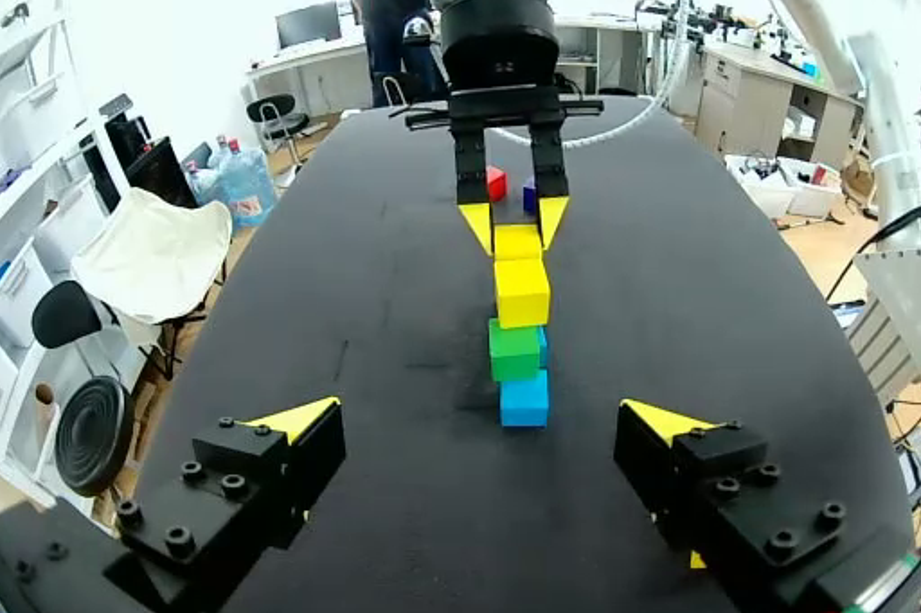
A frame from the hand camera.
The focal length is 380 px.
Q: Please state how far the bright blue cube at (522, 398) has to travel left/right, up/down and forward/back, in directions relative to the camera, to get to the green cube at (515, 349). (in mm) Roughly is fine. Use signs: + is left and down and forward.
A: [+6, -34, -6]
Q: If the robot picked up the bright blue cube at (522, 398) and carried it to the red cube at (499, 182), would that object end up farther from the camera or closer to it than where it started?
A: farther
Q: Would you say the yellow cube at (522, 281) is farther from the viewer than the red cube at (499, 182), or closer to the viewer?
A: closer
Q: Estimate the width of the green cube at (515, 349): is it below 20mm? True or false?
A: False
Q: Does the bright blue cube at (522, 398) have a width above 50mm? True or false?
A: False
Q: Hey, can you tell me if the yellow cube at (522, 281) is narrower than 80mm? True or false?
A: True
